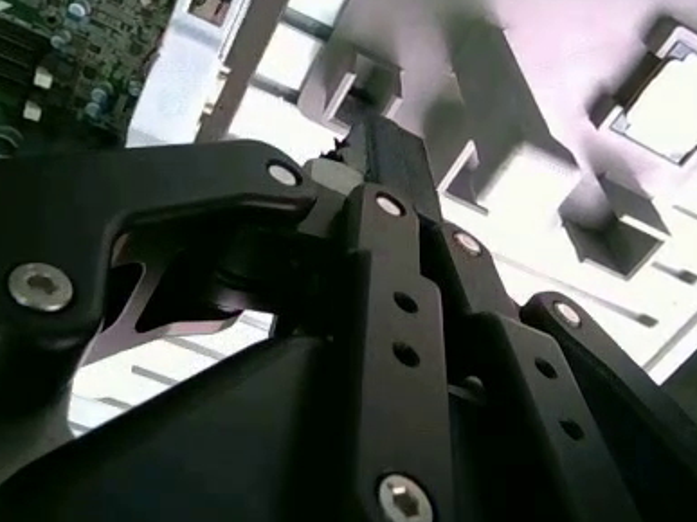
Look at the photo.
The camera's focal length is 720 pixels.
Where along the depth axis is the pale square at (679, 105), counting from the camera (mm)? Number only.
359

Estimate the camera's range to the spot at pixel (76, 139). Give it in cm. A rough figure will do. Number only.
37

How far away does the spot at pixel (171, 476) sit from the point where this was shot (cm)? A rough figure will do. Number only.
7

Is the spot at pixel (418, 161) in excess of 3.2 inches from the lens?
yes

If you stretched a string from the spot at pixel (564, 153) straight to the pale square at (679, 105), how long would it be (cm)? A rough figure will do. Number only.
15

